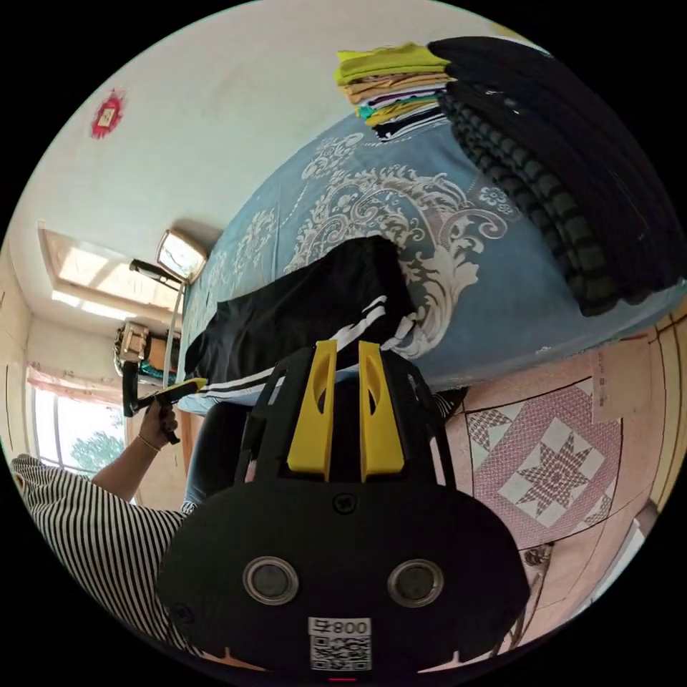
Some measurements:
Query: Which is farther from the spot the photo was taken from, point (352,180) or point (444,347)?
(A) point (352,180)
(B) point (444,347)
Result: A
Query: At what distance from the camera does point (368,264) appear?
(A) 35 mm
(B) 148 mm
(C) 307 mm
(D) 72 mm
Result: C
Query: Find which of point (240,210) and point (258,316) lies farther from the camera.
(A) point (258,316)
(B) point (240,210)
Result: B
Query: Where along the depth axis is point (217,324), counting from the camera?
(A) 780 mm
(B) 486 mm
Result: A
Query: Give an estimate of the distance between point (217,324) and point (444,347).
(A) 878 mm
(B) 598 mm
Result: A
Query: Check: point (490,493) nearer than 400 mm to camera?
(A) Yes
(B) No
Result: B
